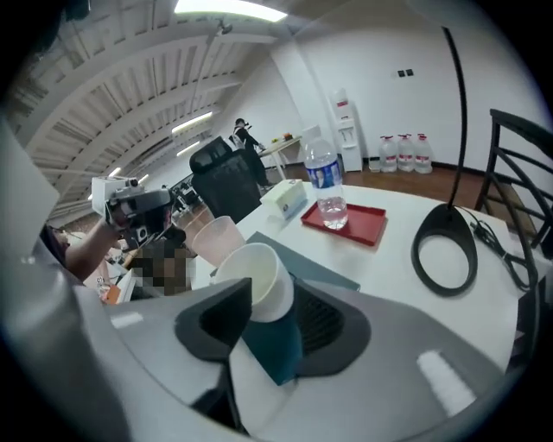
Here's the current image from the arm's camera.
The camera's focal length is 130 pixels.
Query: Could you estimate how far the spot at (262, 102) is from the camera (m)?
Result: about 2.495 metres
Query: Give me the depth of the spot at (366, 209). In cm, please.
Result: about 28.7 centimetres
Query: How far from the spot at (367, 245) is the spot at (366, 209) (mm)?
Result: about 103 millimetres
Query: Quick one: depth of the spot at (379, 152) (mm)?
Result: about 1532 millimetres
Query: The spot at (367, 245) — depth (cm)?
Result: about 23.2 centimetres
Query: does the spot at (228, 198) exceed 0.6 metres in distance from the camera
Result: yes
